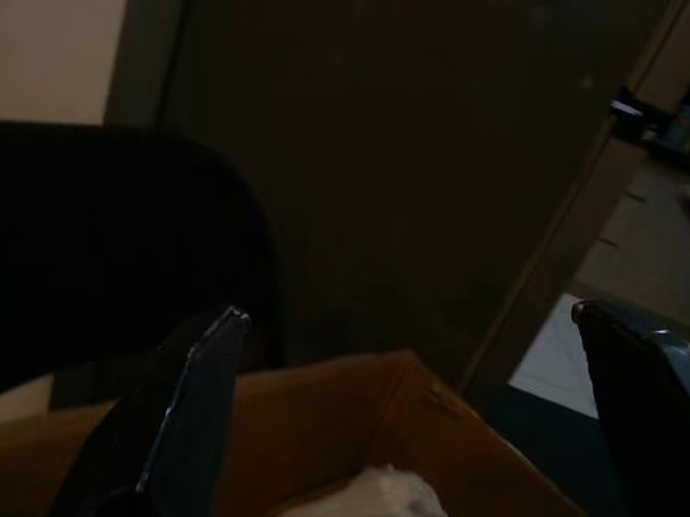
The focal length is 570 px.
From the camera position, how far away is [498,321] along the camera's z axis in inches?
28.56

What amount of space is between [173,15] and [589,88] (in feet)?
1.562

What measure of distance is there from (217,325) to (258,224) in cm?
51.5

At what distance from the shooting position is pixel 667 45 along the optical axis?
0.590 meters

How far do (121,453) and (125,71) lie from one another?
2.048 ft

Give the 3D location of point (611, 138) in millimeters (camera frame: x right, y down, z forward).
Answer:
(308, -139, 634)

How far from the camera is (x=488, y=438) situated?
54.7 cm

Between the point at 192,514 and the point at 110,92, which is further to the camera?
the point at 110,92

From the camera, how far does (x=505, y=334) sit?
0.731 metres

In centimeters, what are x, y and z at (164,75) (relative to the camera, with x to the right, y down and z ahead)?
(-21.4, -21.9, 68.4)

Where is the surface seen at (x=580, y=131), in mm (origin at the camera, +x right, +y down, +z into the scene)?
(272, -147, 635)

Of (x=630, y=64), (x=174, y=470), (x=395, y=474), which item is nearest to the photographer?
(x=174, y=470)

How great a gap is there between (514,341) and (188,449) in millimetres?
704

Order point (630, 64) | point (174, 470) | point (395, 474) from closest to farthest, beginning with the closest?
point (174, 470) → point (395, 474) → point (630, 64)

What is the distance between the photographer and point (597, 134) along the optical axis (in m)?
0.633

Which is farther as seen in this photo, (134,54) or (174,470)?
(134,54)

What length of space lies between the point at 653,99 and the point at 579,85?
0.278 ft

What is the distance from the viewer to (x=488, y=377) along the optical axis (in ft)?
2.464

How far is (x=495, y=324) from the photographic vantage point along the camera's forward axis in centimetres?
72.7

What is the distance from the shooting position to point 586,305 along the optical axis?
10.3 centimetres

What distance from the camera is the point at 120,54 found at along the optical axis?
0.594m

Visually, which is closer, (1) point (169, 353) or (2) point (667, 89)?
(1) point (169, 353)

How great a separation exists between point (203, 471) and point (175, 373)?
15mm
